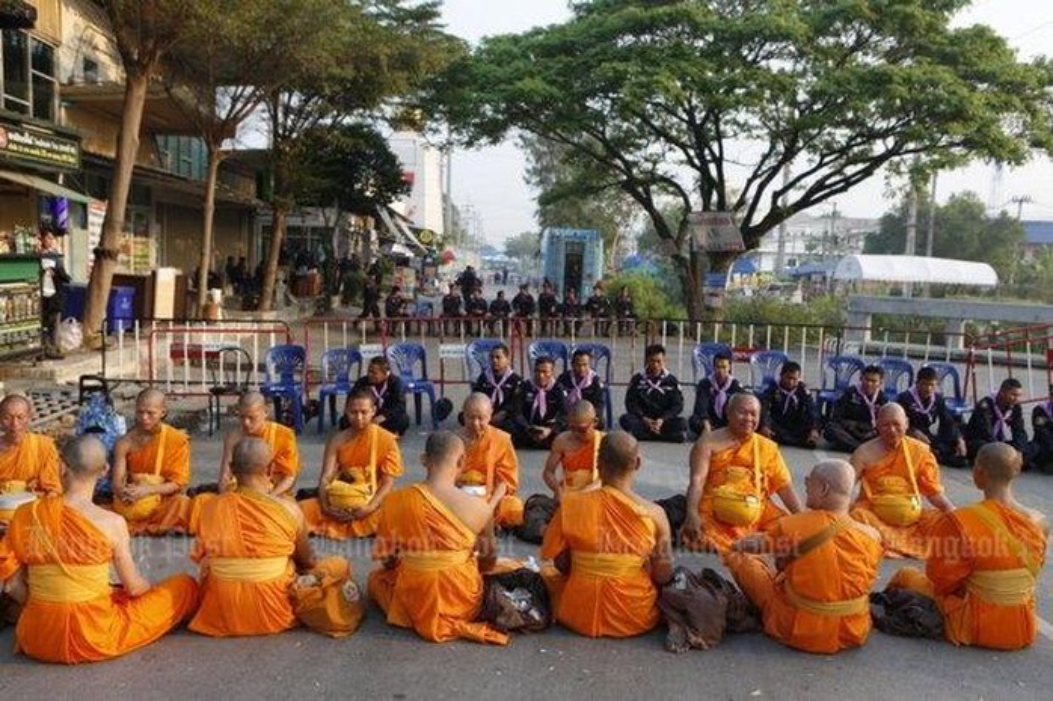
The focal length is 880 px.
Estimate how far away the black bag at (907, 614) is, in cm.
455.5
